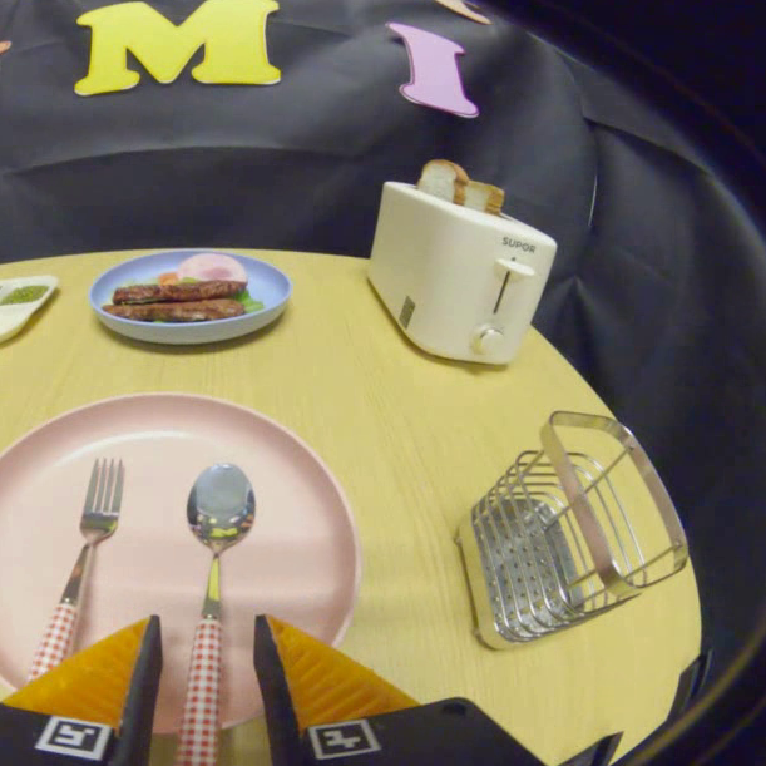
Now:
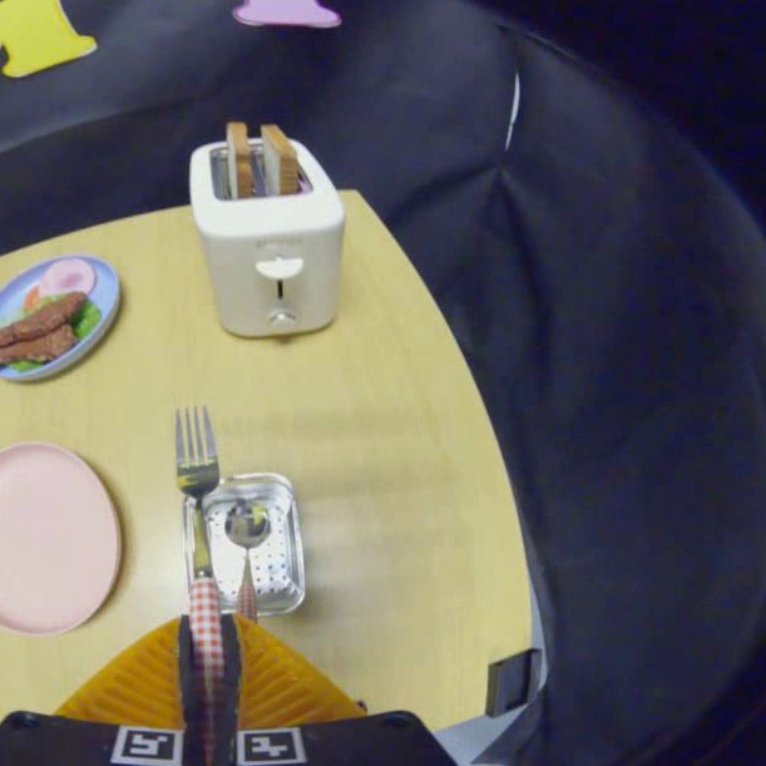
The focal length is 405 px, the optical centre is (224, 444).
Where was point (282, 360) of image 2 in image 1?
[473, 388]
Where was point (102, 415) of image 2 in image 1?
[276, 398]
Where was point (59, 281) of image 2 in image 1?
[203, 271]
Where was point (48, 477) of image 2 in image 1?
[191, 453]
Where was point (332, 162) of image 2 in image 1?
hidden
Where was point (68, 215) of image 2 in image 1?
[191, 239]
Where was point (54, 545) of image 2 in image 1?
[191, 566]
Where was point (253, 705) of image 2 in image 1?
on the gripper
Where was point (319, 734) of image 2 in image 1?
on the gripper
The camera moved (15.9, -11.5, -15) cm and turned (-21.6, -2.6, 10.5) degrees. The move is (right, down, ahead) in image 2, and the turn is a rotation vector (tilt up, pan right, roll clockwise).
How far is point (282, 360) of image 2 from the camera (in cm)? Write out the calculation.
In image 1: (473, 388)
Lens distortion: too large to triangulate
Depth ≈ 40.5 cm
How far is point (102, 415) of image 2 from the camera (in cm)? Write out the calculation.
In image 1: (276, 398)
Lens distortion: small
With the camera's turn undone = (276, 398) rotated by (21.6, 2.6, -10.5) degrees = (277, 215)
Disparity in y = 215 - 415 = -200 px
Pixels from centre = 215 - 444 = -229 px
Depth = (focal length * move down - pixels from centre * move ahead) / disparity = (405 * (-11.5) - (-229) * (-15)) / (-200) = (-4657.5 - 3435) / (-200) = -8092.5 / (-200) = 40.5 cm
